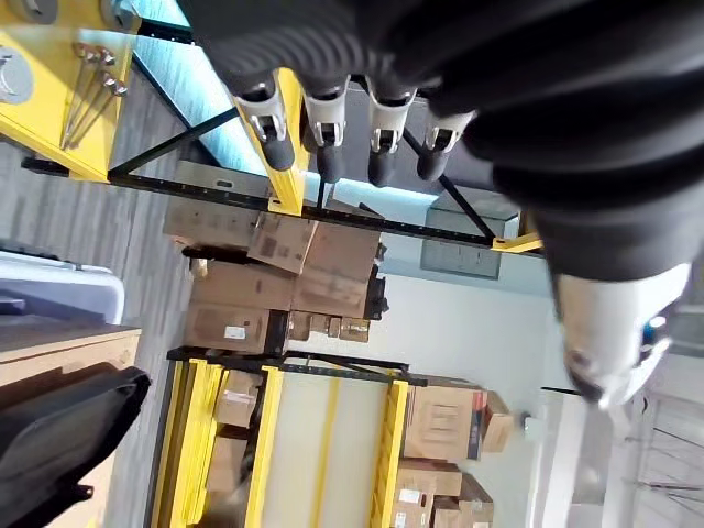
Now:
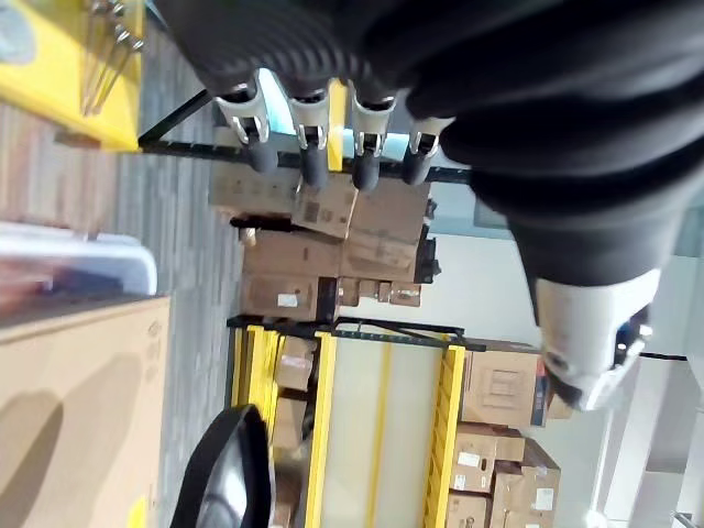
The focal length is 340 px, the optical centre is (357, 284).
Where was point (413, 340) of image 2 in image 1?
[360, 375]
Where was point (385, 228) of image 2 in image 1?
[337, 266]
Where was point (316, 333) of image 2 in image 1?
[263, 367]
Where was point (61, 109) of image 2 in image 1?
[43, 142]
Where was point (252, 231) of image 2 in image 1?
[204, 261]
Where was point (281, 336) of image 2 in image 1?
[224, 369]
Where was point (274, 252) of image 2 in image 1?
[225, 283]
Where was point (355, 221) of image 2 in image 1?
[310, 258]
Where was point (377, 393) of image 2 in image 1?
[323, 430]
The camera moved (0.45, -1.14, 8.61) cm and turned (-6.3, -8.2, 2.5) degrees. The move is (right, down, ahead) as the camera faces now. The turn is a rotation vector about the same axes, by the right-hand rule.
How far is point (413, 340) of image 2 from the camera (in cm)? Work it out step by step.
In image 1: (360, 375)
Lens distortion: small
With the camera's turn undone = (360, 375) rotated by (6.3, 8.2, -2.5) degrees = (412, 335)
Parallax in y = 335 - 340 = -5 px, too small to triangulate
Estimated depth ~ 169.7 cm
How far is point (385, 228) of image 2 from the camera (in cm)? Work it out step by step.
In image 1: (337, 266)
Lens distortion: small
With the camera's turn undone = (337, 266) rotated by (6.3, 8.2, -2.5) degrees = (384, 228)
Parallax in x = 384 - 385 = -1 px, too small to triangulate
Estimated depth ~ 137.1 cm
